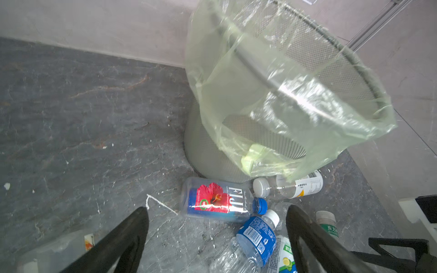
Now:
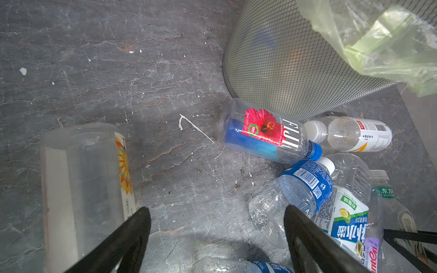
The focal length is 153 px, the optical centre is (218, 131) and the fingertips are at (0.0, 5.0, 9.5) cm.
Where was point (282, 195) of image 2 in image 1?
[240, 252]
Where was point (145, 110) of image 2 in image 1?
[116, 198]
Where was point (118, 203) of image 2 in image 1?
out of view
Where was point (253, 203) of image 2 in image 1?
[214, 267]
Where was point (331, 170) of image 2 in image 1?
[276, 222]
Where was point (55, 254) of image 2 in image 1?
out of view
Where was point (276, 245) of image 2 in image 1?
out of view
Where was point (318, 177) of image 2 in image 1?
[262, 233]
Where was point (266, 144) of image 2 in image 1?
[216, 212]
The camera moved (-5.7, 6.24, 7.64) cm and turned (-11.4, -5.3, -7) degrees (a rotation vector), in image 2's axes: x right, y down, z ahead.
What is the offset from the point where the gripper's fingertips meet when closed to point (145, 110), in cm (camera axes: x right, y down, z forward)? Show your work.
In image 1: (116, 198)
Lens distortion: small, but non-square pixels can throw off triangulation
Estimated depth ≈ 23.0 cm
Right of the camera ≈ -10.9 cm
Down from the camera ≈ -2.8 cm
Offset = (right, down, depth) - fingertips = (-10.9, -2.8, 23.0) - (0.0, 5.0, 9.5) = (-10.9, -7.8, 13.5) cm
Between the fingers? no
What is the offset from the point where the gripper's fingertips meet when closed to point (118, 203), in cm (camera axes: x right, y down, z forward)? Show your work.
In image 1: out of view, so can't triangulate
Estimated depth ≈ 18.6 cm
Right of the camera ≈ -12.1 cm
Down from the camera ≈ 8.3 cm
Offset = (right, down, depth) - fingertips = (-12.1, 8.3, 18.6) - (0.0, 5.0, 9.5) = (-12.1, 3.3, 9.1) cm
Between the fingers? no
